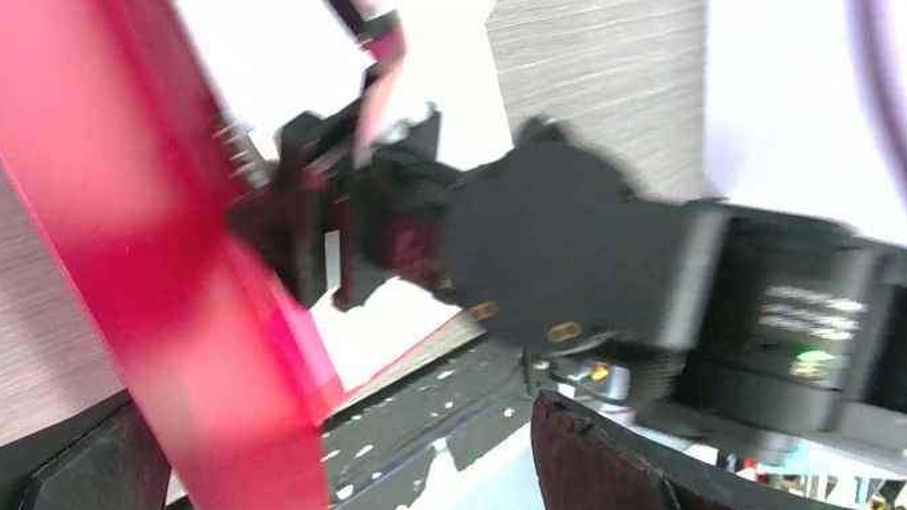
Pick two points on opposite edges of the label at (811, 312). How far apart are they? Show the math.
True size ≈ 1.9 cm
Edges: (803, 346), (818, 285)
Size in pixels = √((818 − 803)² + (346 − 285)²) = 63 px
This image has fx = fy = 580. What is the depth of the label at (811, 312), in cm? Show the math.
Distance from the camera = focal length × true size / size in pixels = 580 × 1.9 / 63 = 17.5 cm
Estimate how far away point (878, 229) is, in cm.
61.2
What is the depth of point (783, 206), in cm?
67.3
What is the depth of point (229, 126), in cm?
32.8
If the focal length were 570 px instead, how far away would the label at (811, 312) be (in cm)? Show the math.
Distance from the camera = focal length × true size / size in pixels = 570 × 1.9 / 63 = 17.2 cm
